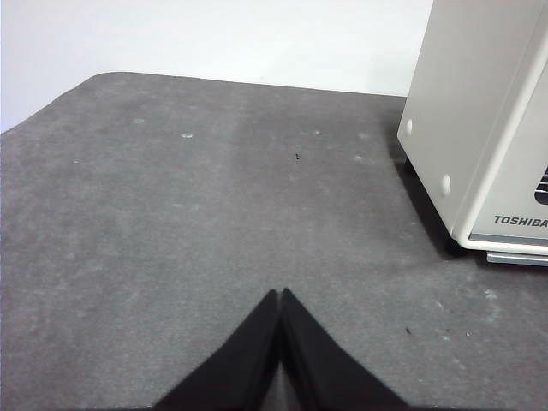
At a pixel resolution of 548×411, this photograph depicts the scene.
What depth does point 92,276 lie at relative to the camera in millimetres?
285

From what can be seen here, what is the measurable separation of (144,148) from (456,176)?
0.34 meters

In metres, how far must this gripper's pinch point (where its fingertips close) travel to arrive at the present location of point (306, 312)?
0.02

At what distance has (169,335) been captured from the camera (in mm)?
248

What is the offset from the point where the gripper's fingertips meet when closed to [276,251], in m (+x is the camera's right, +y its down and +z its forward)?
(-0.005, 0.008, 0.202)

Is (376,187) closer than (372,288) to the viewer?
No

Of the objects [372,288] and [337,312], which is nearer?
[337,312]

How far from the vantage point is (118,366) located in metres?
0.23

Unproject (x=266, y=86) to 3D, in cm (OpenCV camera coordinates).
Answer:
(-2.5, -21.8, 70.6)

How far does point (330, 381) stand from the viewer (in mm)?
71

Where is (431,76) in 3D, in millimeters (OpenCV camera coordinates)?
(145, -125, 377)

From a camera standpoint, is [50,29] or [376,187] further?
[50,29]

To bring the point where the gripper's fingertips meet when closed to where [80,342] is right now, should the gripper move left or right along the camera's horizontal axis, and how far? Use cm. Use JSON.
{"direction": "left", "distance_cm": 12.4}

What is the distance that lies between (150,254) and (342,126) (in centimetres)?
36.4

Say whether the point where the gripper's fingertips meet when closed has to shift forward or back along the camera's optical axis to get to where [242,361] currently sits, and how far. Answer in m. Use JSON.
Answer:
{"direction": "back", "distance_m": 0.043}

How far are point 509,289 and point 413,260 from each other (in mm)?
74

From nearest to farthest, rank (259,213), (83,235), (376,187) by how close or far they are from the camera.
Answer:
(83,235), (259,213), (376,187)

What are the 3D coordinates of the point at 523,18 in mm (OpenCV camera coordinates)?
(148, -114, 236)

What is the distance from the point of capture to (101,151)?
1.455ft

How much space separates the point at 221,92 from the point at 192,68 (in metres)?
0.09

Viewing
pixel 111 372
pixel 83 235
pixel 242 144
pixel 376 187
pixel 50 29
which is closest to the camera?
pixel 111 372

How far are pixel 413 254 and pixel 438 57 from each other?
0.606 ft

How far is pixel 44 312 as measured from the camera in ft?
0.84

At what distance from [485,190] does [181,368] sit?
235 mm

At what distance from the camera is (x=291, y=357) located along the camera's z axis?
9.8cm

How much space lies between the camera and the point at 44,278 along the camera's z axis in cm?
27.9

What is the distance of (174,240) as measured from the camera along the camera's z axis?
0.33 m
